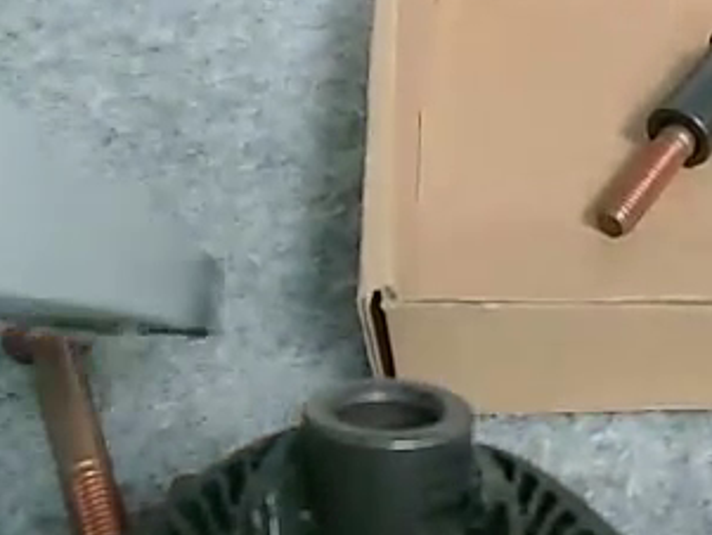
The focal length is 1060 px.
Tell me if the surface at [289, 458] is nearer to the camera than 7 centimeters. Yes or no? Answer: no
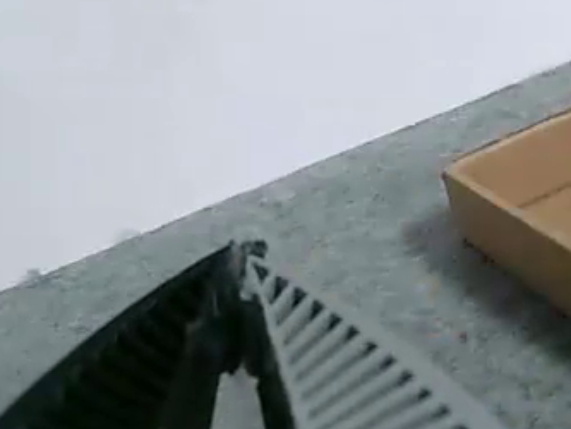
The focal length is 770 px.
Tell me if the surface at [100, 316] is nearer to the camera than 70 centimeters. Yes or no? Answer: yes
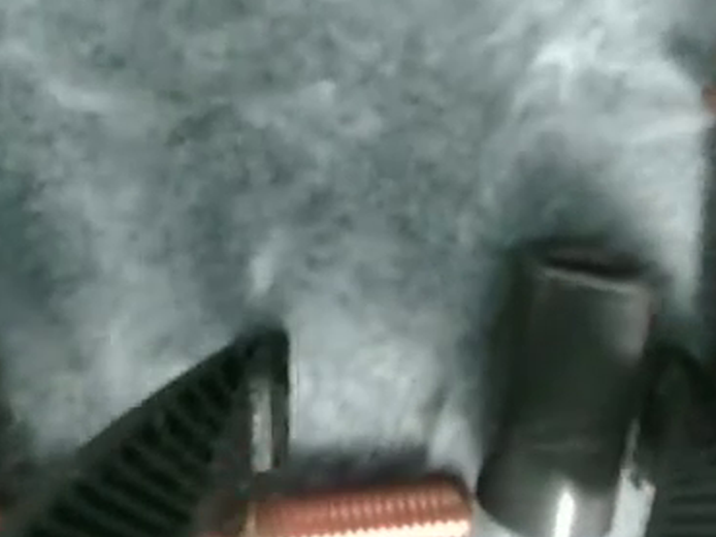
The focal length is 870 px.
Tell me if the sleeves at pixel [565, 384] is nearer to the camera than 8 centimeters. Yes or no? Answer: no
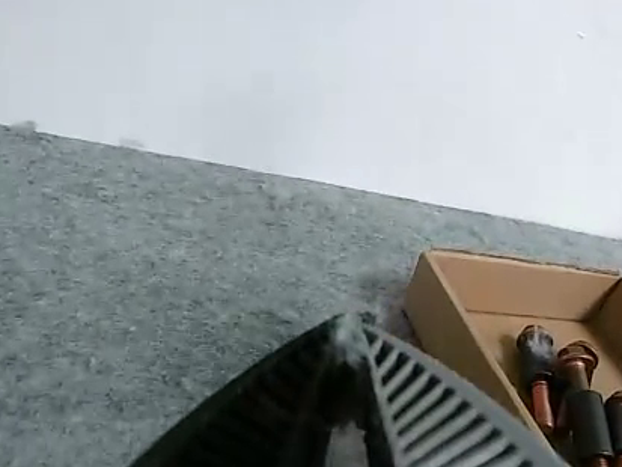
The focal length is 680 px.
Tell me if the bare white wall at pixel [264, 11] is nearer to the camera than 30 centimeters. Yes or no? Answer: no
